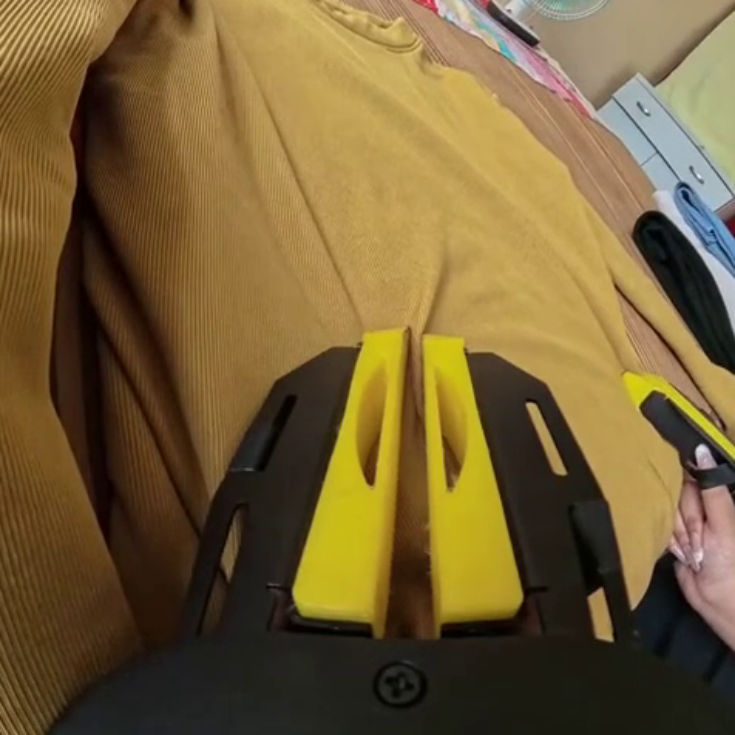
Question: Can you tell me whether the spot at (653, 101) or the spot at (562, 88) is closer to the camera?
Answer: The spot at (562, 88).

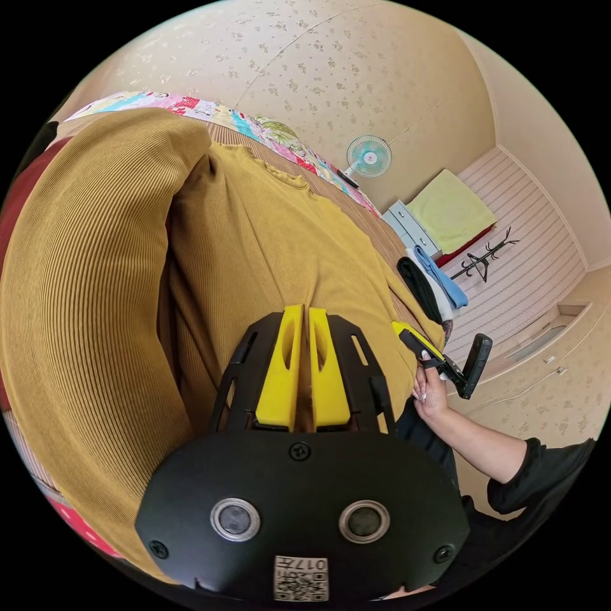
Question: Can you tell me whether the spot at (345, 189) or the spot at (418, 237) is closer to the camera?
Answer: The spot at (345, 189).

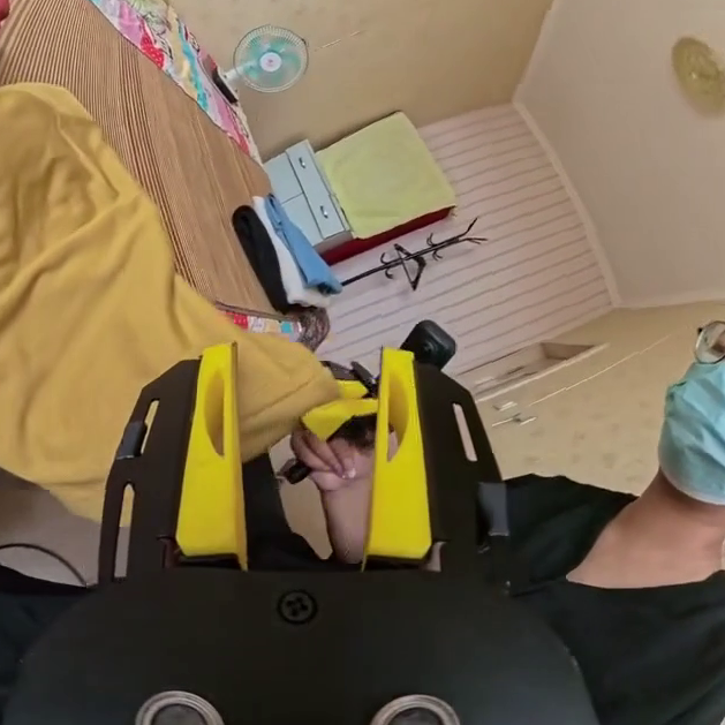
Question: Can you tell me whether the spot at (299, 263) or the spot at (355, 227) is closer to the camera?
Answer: The spot at (299, 263).

